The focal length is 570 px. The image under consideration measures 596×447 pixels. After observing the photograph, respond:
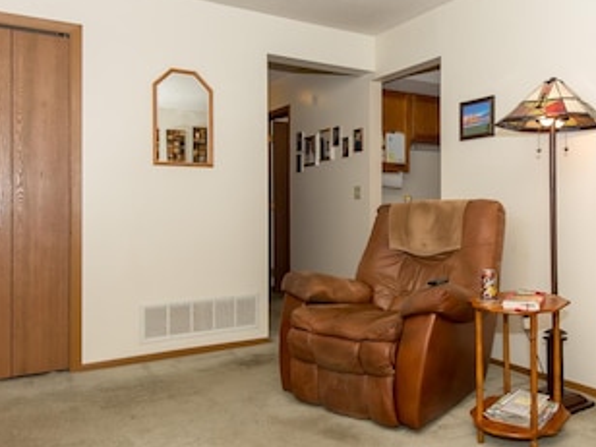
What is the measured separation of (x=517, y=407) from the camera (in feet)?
7.82

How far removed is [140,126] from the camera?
3.91 metres

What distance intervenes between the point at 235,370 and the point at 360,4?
102 inches

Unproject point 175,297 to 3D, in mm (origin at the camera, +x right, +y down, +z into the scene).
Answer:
(-797, 492, 4046)

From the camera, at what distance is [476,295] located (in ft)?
8.76

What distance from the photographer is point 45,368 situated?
3.74 meters

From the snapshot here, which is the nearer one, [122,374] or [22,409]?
[22,409]

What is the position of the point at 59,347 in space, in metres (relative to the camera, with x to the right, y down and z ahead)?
(-1.42, 0.75, 3.76)

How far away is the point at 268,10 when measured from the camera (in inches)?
166

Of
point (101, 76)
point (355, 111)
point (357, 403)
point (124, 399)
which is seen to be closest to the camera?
point (357, 403)

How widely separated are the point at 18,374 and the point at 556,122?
3351 mm

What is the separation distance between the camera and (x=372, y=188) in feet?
15.8

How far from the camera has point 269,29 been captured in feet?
14.2

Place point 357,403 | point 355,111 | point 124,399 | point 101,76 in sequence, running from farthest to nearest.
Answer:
point 355,111 > point 101,76 > point 124,399 > point 357,403

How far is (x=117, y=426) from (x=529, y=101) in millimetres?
2448

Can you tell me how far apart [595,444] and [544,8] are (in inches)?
90.2

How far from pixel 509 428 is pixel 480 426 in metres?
0.12

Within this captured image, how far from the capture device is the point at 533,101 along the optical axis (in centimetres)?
260

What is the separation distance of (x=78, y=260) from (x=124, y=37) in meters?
1.44

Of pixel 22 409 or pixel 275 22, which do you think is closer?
pixel 22 409

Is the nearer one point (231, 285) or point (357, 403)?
point (357, 403)

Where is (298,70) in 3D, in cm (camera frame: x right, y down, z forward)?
(4, -147, 555)

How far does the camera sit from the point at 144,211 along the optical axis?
394cm
